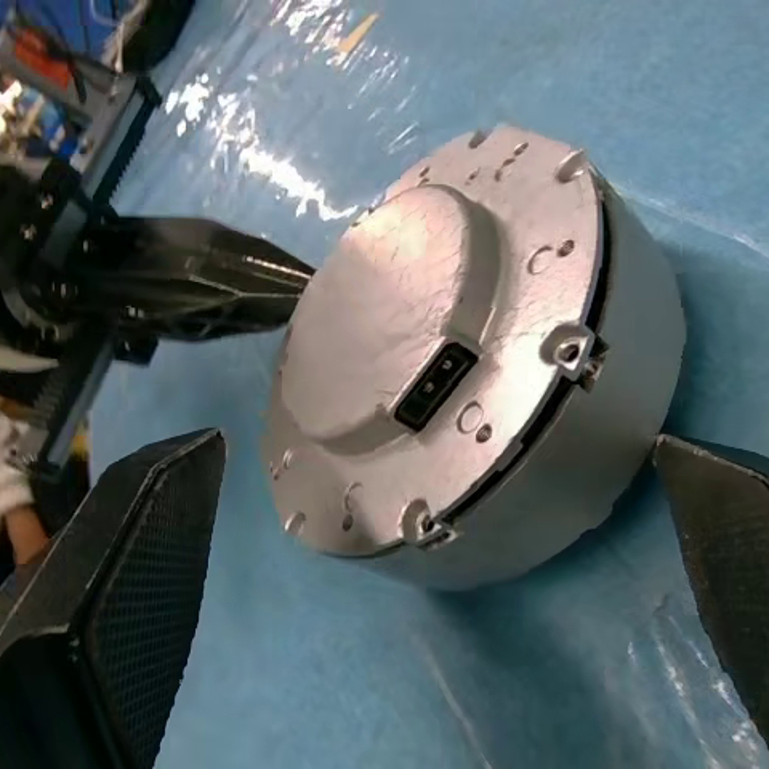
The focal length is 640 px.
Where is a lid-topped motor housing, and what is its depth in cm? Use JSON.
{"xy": [476, 380], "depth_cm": 9.4}
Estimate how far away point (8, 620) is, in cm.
5.9
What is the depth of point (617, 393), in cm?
9.1
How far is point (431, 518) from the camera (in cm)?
9.1
